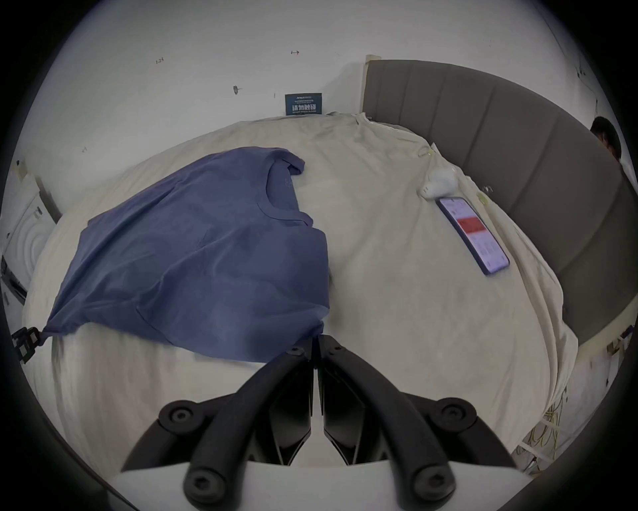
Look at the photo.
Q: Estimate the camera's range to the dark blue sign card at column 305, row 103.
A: 0.711 metres
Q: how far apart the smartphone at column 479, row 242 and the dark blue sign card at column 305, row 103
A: 0.909 metres
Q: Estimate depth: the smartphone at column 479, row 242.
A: 0.233 metres
